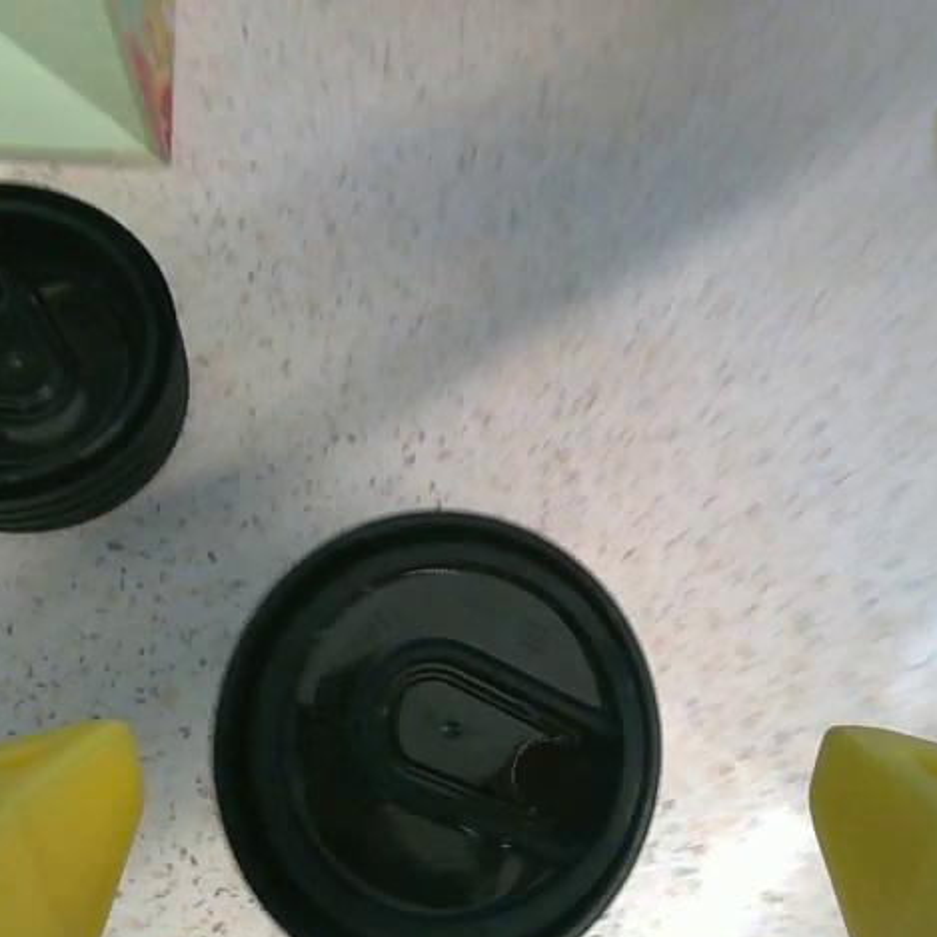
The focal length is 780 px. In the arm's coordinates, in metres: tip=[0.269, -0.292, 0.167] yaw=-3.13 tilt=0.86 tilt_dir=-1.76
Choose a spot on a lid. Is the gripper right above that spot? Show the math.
Lid: pixel (436, 734)
Where the gripper would land: (410, 766)
Offset right in the image ≈ 0.004 m
Offset up in the image ≈ 0.006 m
Image right, in the arm's axes = (cos(yaw), sin(yaw)) = (cos(-3.13), sin(-3.13)) = (-1.000, -0.012)
Image up, in the arm's axes = (-sin(yaw), cos(yaw)) = (0.012, -1.000)
Move = offset right · image right + offset up · image up = 0.004 · (-1.000, -0.012) + 0.006 · (0.012, -1.000) = (-0.004, -0.006) m
New position = tip + move = (0.269, -0.292) + (-0.004, -0.006) = (0.265, -0.298) m
Length of the move = √((-0.004)² + (-0.006)²) = 0.007 m
Lined up (within 0.02 m)? 0.007 < 0.02, so yes
